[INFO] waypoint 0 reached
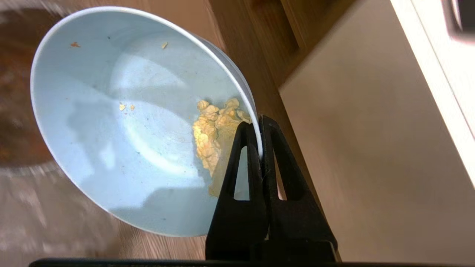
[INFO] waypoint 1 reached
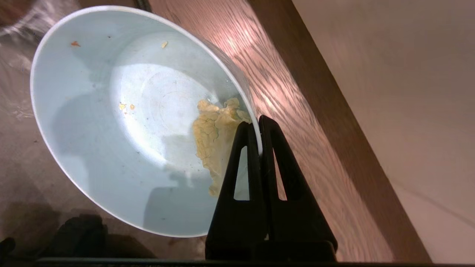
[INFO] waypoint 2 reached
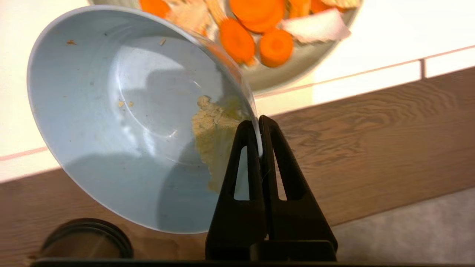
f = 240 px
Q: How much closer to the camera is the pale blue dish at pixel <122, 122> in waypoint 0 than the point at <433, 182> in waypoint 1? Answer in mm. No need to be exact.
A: 224mm
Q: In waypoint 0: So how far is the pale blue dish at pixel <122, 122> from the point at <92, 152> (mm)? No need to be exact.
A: Approximately 28mm
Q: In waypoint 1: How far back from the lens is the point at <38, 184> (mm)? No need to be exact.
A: Approximately 591mm
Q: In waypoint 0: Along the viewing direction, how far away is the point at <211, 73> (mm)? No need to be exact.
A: Approximately 141mm
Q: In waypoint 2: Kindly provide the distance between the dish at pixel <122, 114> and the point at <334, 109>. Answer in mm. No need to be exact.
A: Approximately 630mm
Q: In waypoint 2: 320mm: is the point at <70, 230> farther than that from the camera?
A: Yes
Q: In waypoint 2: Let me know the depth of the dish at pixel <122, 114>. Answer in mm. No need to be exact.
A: Approximately 156mm
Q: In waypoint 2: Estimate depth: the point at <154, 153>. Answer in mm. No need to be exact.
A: Approximately 168mm
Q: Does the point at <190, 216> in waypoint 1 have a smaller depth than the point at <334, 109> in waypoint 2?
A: Yes
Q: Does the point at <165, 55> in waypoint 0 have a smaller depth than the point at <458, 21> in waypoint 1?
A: Yes
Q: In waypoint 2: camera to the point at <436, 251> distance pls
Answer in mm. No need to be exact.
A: Approximately 843mm
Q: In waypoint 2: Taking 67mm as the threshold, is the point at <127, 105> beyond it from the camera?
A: Yes
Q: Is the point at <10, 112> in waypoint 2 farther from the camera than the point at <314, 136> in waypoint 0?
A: No
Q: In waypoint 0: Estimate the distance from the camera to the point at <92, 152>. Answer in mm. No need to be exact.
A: Approximately 145mm
